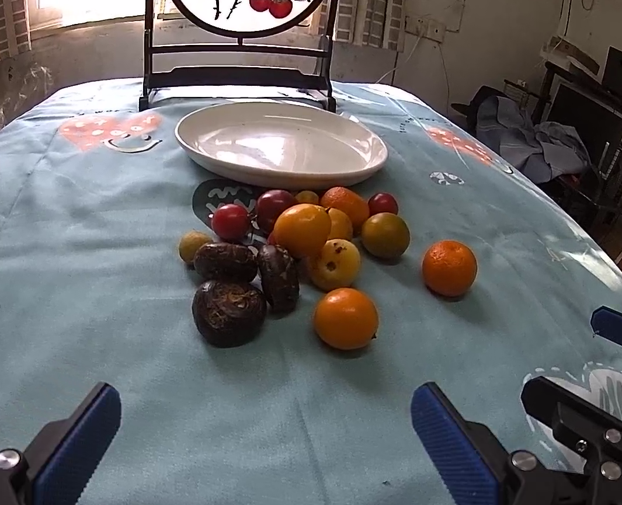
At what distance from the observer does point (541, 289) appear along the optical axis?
298mm

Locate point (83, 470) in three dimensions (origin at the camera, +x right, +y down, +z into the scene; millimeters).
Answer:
(-58, 56, 66)

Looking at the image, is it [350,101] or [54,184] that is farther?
[350,101]

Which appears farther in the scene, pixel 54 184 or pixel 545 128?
pixel 545 128

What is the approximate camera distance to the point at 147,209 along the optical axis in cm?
30.5

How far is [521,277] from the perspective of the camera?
1.015 feet

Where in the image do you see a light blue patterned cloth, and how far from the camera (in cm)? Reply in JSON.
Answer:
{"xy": [89, 291], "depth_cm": 21.6}

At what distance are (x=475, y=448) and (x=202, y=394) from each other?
0.147 metres

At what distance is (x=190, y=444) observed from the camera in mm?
150

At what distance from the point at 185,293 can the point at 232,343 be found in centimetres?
5.6

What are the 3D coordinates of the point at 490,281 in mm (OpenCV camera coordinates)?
(164, 23, 298)

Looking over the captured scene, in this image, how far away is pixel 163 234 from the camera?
0.916ft

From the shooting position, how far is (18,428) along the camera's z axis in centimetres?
12.6

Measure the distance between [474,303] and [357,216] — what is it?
4.87 inches

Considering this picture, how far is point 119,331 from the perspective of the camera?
0.643ft

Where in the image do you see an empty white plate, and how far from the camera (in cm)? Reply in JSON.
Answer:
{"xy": [282, 145], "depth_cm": 45.2}

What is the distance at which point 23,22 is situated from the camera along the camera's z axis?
70.9cm

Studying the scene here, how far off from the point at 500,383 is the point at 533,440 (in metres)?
0.048

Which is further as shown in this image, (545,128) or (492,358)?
(545,128)
